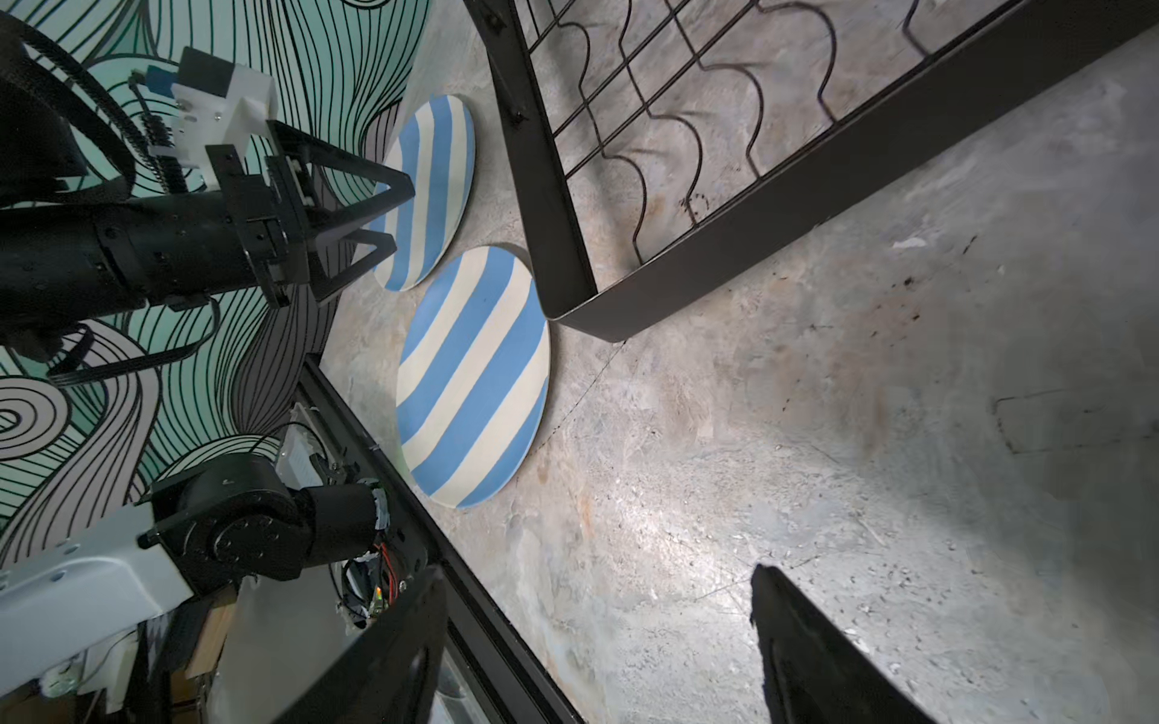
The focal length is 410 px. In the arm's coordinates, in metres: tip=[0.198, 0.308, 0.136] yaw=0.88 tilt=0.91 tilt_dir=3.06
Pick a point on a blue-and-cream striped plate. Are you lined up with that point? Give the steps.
Blue-and-cream striped plate: pixel (477, 353)
Where the gripper would land if lowered straight down: (749, 529)
Error right in the picture ≈ -0.212 m
Error up in the picture ≈ 0.111 m
Picture right, in the arm's axes = (cos(yaw), sin(yaw)) = (cos(0.88), sin(0.88)) = (0.637, 0.771)
Picture up, in the arm's axes = (-sin(yaw), cos(yaw)) = (-0.771, 0.637)
Move = error right · picture right + error up · picture up = -0.212 · (0.637, 0.771) + 0.111 · (-0.771, 0.637) = (-0.221, -0.093) m
Goal = tip + move = (0.198, 0.308) + (-0.221, -0.093) = (-0.023, 0.215) m
Length of the move = √((-0.221)² + (-0.093)²) = 0.240 m
Lined up (within 0.02 m)? 0.240 ≥ 0.02, so no
